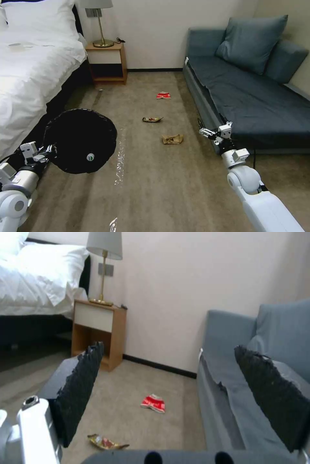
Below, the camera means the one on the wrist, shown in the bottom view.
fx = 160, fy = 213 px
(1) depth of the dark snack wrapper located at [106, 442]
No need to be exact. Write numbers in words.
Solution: Seven hundred fifty millimetres.
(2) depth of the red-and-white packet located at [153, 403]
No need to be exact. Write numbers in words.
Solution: One thousand one hundred twenty-nine millimetres.
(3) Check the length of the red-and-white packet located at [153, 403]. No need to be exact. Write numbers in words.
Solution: One hundred fifty-eight millimetres.
